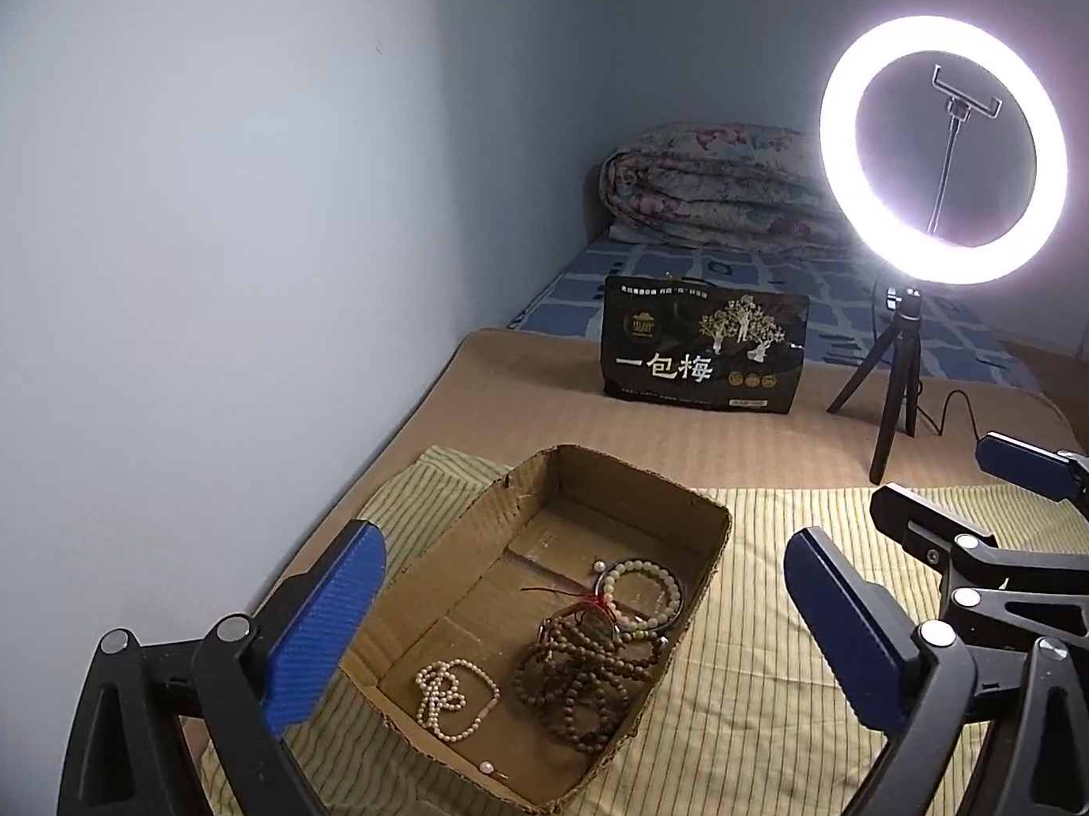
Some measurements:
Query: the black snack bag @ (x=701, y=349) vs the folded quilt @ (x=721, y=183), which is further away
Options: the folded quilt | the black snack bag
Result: the folded quilt
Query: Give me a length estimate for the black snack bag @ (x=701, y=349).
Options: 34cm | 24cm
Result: 24cm
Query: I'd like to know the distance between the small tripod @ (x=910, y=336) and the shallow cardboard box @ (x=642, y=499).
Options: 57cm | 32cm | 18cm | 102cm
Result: 32cm
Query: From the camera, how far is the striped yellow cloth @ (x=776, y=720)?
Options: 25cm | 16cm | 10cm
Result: 25cm
